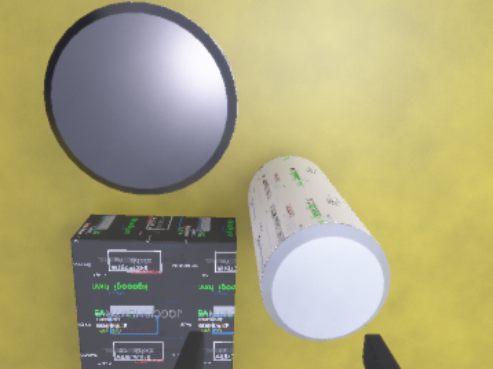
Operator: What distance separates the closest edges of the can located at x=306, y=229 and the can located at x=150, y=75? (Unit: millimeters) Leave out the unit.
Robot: 35
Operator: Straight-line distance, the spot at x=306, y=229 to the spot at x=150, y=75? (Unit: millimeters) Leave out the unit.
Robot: 83
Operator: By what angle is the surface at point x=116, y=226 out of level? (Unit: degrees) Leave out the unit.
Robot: 90
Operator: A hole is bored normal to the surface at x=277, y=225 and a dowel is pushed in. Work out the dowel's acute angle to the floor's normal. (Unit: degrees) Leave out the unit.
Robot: 90
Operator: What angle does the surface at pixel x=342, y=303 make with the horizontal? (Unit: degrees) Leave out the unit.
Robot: 0
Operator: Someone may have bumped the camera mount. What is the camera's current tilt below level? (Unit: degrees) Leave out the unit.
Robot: 75
